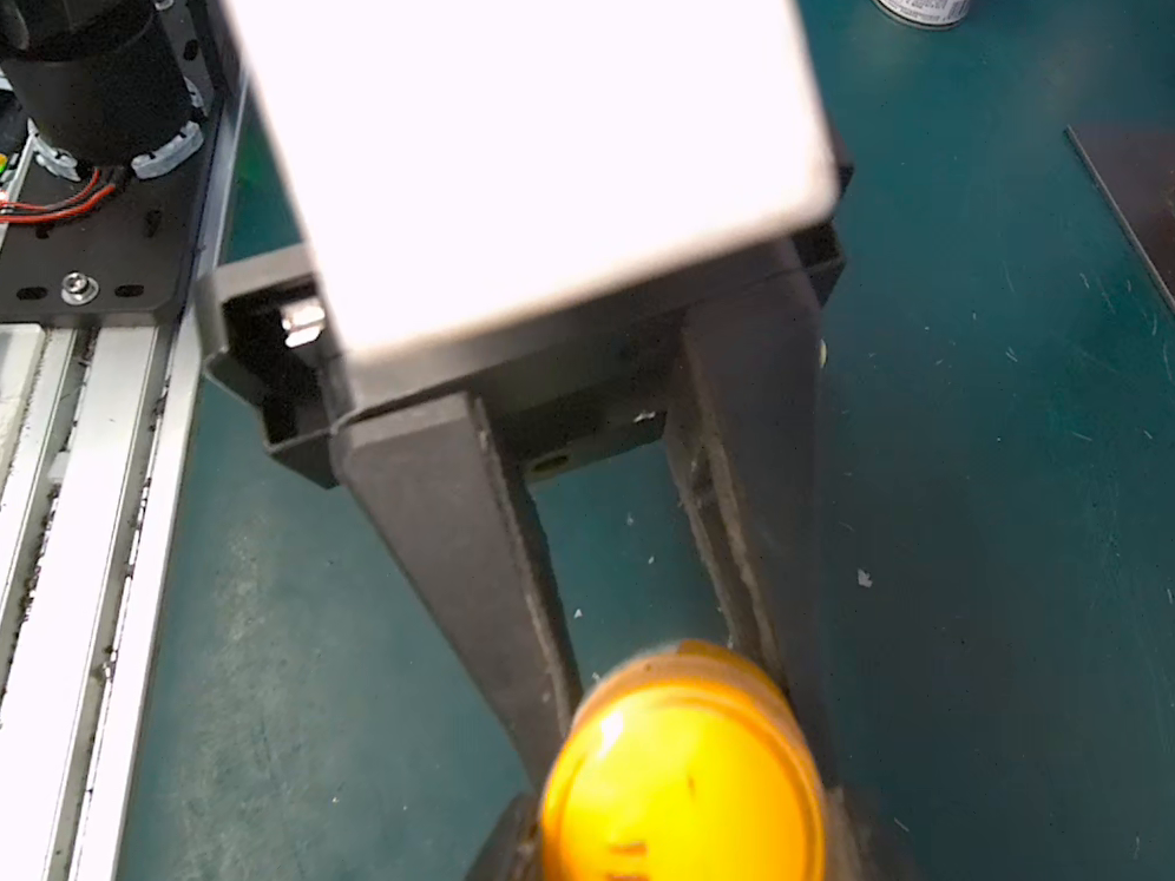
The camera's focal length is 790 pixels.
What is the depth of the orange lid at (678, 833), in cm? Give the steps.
Real span ≈ 3.2 cm
Edges: (540, 845), (826, 821)
Span in the image = √((826 − 540)² + (845 − 821)²) = 287 px
Depth = focal length × real span ÷ span in the image = 790 × 3.2 ÷ 287 = 8.8 cm
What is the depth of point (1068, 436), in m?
0.382
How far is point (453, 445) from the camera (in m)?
0.120
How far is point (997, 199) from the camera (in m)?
0.464
